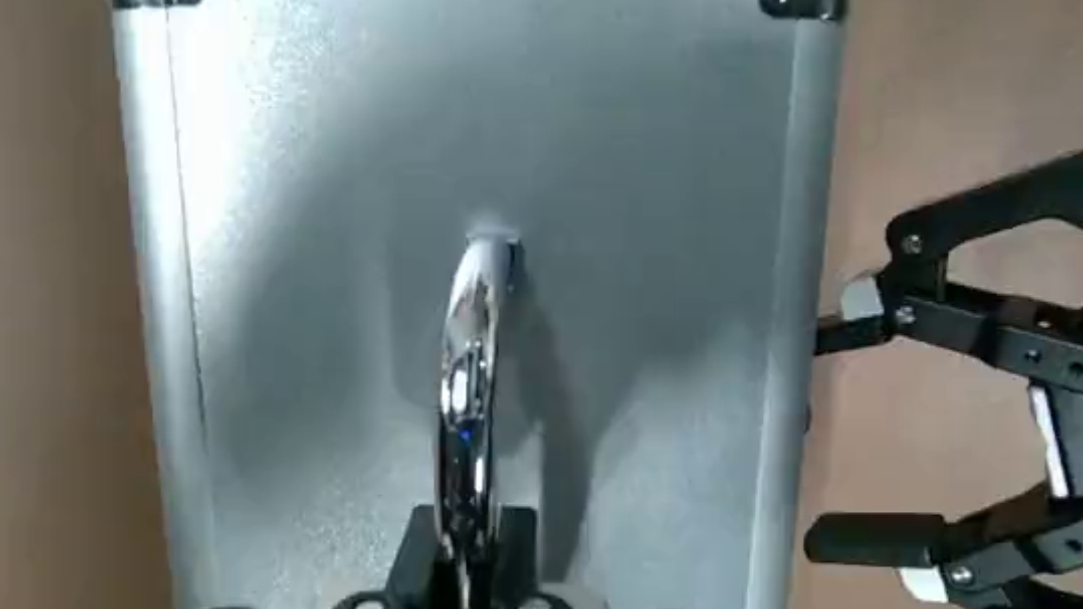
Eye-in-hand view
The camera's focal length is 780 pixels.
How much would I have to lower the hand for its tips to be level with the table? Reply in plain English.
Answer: The tool tip's height over the table is 185mm.
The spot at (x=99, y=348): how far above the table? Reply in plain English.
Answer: Measured up from the table, the spot at (x=99, y=348) is at 0mm.
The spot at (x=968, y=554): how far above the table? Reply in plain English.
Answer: Measured up from the table, the spot at (x=968, y=554) is at 152mm.
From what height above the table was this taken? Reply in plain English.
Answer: The camera is 326mm above the table.
